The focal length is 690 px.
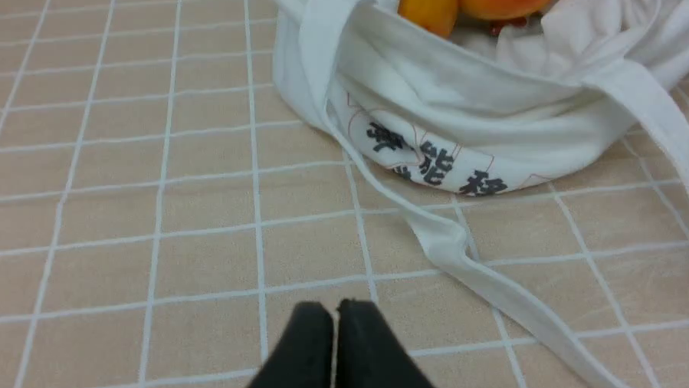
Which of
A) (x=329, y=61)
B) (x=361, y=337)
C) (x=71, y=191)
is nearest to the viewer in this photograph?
(x=361, y=337)

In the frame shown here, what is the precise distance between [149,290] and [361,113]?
129 millimetres

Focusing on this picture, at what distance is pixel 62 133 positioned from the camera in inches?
14.67

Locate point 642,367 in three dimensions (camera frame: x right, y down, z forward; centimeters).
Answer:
(11.2, 6.6, 26.8)

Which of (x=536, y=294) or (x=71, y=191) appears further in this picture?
(x=71, y=191)

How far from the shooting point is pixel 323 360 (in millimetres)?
94

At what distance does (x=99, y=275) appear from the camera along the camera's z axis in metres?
0.300

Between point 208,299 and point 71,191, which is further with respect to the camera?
point 71,191

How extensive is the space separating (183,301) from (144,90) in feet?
0.536

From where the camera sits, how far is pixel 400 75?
12.15 inches

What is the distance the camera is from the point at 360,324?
0.105 metres

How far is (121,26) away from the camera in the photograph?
45.7 centimetres

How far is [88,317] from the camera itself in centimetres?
28.4

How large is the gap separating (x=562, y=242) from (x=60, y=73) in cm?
30.5

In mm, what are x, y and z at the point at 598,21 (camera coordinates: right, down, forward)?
(133, -91, 369)

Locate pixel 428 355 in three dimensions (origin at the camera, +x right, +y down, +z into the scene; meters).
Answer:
(0.032, 0.063, 0.271)

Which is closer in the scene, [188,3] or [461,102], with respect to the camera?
[461,102]

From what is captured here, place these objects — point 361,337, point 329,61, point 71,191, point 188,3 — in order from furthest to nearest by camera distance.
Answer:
point 188,3 > point 71,191 > point 329,61 > point 361,337

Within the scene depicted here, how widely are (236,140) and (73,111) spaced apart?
99 millimetres

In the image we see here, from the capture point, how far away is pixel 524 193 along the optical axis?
1.103 ft

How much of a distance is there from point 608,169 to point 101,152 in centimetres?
25.9

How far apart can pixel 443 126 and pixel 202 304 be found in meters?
0.130

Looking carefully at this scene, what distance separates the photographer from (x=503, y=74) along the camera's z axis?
0.289 m
